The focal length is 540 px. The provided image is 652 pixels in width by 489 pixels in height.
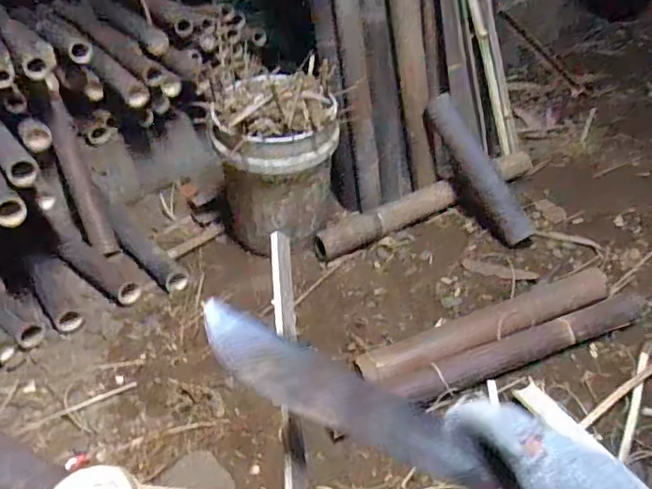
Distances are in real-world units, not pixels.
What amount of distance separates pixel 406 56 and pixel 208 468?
1.087 m

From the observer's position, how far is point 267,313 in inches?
49.81

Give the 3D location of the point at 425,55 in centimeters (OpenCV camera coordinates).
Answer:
(27.7, -53.0, 150.8)

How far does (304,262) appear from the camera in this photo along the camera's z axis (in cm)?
139.8

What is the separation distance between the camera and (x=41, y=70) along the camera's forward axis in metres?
1.429

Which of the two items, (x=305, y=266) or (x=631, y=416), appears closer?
(x=631, y=416)

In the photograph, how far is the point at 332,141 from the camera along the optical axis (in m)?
1.273

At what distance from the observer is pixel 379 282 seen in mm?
1366

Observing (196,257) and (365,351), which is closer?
(365,351)

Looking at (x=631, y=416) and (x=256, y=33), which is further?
(x=256, y=33)

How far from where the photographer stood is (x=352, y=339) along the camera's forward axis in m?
1.159

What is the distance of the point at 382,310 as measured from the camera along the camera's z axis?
125.8 cm

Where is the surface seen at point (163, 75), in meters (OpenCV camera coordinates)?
(-0.458, -0.474, 1.514)

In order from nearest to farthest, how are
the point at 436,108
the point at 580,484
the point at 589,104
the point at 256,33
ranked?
the point at 580,484 < the point at 436,108 < the point at 256,33 < the point at 589,104

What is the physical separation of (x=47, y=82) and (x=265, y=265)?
0.764 meters

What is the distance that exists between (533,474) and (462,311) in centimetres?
91.1

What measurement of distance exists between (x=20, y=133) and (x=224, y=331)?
140.1cm

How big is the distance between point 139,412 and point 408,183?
3.006 ft

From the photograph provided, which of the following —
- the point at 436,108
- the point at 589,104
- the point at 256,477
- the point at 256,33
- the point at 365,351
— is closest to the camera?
the point at 256,477

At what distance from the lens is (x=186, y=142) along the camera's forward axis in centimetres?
173.0

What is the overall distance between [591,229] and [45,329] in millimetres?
1462

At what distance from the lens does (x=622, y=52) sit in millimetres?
1864

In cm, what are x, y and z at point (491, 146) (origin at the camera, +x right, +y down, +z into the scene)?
(51.4, -30.4, 167.0)
